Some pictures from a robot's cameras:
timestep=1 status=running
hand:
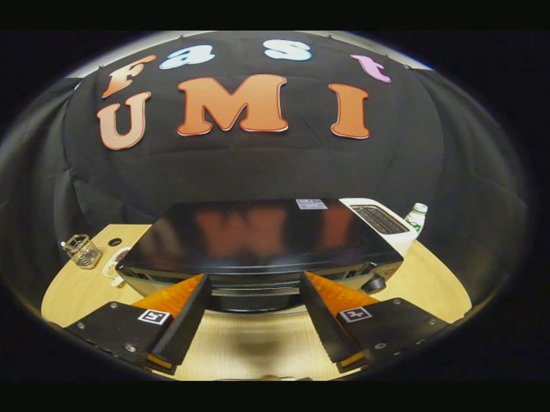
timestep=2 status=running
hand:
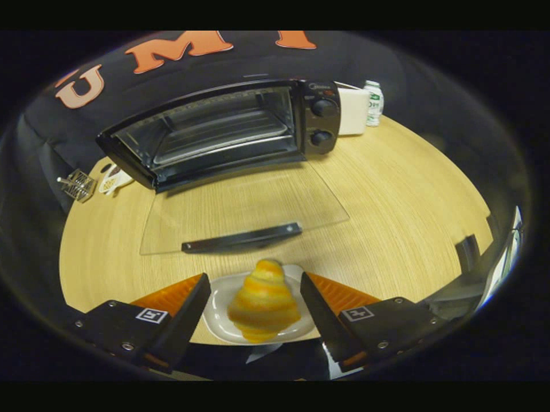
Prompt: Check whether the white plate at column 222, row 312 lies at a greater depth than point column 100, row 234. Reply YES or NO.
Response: NO

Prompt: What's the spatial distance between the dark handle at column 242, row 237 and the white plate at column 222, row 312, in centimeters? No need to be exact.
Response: approx 12 cm

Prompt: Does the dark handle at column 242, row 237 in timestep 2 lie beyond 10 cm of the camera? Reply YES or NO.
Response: YES

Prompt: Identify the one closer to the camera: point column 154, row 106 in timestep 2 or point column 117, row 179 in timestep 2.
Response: Point column 154, row 106 in timestep 2 is closer to the camera.

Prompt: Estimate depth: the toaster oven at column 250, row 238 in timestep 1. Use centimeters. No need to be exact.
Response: About 24 cm.

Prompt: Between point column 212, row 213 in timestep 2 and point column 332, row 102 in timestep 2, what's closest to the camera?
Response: Point column 332, row 102 in timestep 2 is the nearer one.

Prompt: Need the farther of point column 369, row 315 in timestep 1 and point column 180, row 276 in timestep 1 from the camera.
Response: The more distant is point column 180, row 276 in timestep 1.

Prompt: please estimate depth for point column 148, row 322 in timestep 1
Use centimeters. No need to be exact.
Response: Roughly 6 cm.

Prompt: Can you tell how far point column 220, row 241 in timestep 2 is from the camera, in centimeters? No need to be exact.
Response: The depth is 25 cm.

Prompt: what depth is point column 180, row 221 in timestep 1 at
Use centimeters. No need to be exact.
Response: About 27 cm from the camera.

